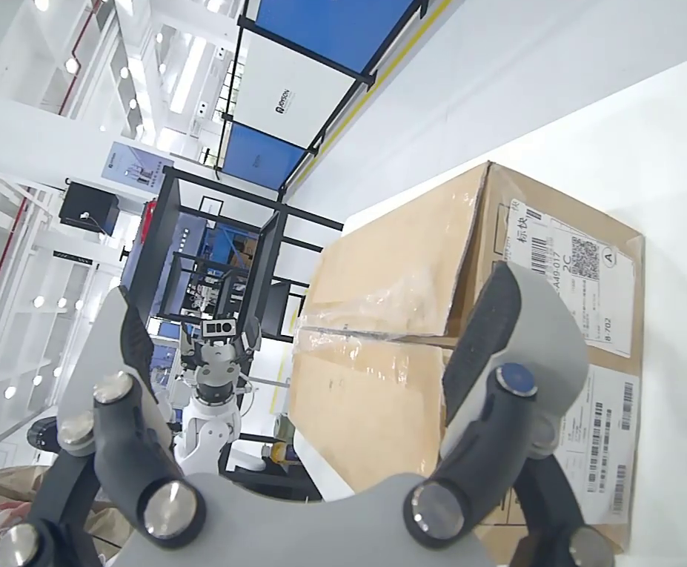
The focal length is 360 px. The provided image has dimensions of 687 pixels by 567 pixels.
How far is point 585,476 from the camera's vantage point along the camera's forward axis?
9.80 inches

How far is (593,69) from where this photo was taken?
1031 millimetres

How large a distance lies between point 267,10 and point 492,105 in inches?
73.62

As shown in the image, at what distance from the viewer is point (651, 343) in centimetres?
26.4

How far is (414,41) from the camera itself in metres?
2.24

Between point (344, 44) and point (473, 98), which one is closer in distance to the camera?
point (473, 98)

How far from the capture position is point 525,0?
1360mm

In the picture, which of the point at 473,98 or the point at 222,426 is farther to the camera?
the point at 473,98

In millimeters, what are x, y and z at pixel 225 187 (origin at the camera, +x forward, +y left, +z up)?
(974, 334, 257)

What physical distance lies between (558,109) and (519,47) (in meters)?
0.43

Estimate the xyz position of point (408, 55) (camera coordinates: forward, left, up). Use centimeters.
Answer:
(226.4, -43.3, 149.7)

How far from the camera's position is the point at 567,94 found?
110.4 centimetres

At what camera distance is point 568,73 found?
1.11 m

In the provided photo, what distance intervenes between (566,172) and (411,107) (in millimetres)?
1933

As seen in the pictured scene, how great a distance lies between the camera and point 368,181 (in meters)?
2.38

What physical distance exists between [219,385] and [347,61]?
2.83m

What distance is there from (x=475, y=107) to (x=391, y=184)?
0.66 meters

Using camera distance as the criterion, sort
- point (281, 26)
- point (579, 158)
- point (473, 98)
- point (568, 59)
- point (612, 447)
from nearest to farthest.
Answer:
point (612, 447) < point (579, 158) < point (568, 59) < point (473, 98) < point (281, 26)

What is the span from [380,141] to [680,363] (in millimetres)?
2330

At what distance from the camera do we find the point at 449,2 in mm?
1924

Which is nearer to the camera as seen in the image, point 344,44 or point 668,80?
point 668,80

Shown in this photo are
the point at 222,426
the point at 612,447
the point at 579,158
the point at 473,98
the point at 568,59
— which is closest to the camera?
the point at 612,447

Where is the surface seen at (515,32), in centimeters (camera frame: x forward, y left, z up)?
(138.3, -70.9, 101.8)
